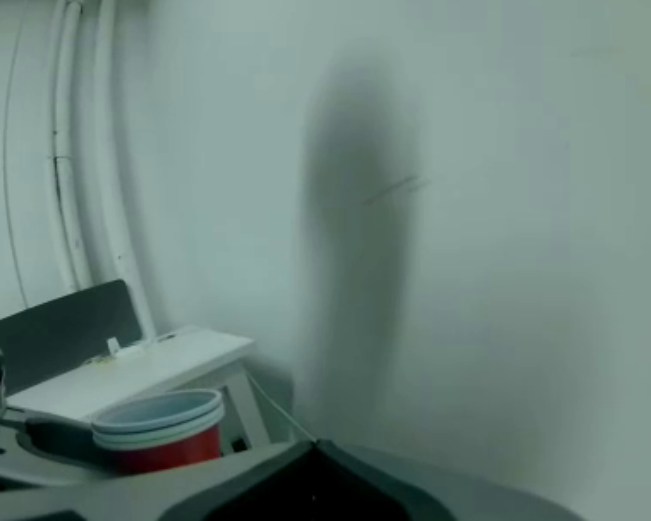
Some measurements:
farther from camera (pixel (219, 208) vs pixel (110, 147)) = Pixel (110, 147)
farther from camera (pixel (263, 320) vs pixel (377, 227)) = Pixel (263, 320)
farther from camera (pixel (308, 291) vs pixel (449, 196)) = Pixel (308, 291)
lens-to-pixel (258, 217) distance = 0.634m
